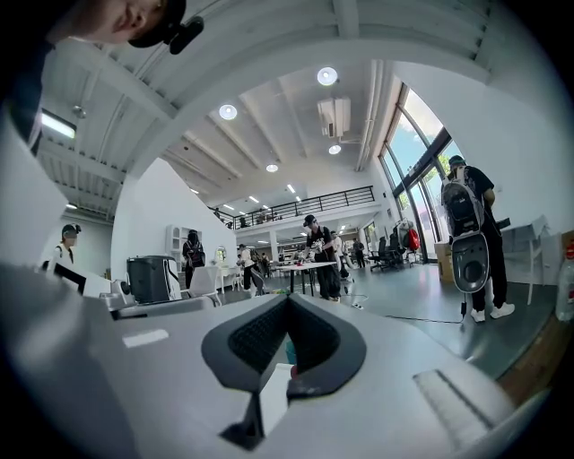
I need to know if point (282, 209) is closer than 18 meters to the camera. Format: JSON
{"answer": true}
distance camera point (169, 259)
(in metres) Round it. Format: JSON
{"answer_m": 1.6}
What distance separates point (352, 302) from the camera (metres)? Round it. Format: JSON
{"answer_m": 1.9}
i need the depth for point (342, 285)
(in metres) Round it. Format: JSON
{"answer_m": 3.1}
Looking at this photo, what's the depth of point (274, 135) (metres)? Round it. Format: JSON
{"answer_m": 5.3}
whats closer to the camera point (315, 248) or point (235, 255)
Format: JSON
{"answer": "point (315, 248)"}
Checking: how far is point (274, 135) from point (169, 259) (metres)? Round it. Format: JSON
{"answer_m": 5.9}
